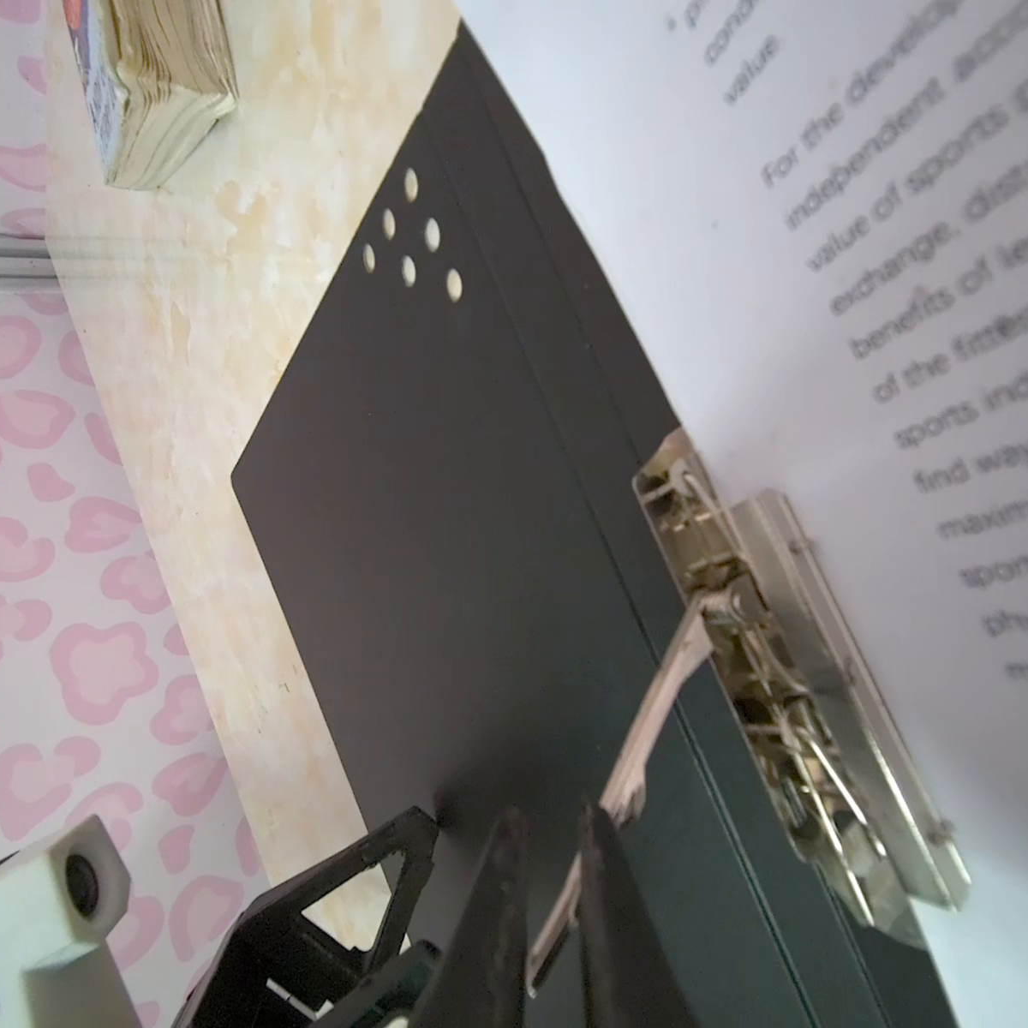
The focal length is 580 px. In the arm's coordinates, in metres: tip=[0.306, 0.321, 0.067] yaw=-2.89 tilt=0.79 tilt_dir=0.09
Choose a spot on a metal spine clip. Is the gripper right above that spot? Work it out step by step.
Metal spine clip: at (864, 826)
Spot straight below the gripper: (710, 692)
Gap right in the image: about 0.035 m
Gap up in the image: about -0.006 m
Image right, in the arm's axes = (cos(yaw), sin(yaw)) = (cos(-2.89), sin(-2.89)) = (-0.969, -0.249)
Image up, in the arm's axes = (-sin(yaw), cos(yaw)) = (0.249, -0.969)
Move = gap right * image right + gap up * image up = 0.035 * (-0.969, -0.249) + (-0.006) * (0.249, -0.969) = (-0.035, -0.003) m
New position = tip + move = (0.306, 0.321) + (-0.035, -0.003) = (0.271, 0.318) m
Length of the move = sqrt((-0.035)^2 + (-0.003)^2) = 0.035 m
Lined up (within 0.02 m)? 0.035 >= 0.02, so no
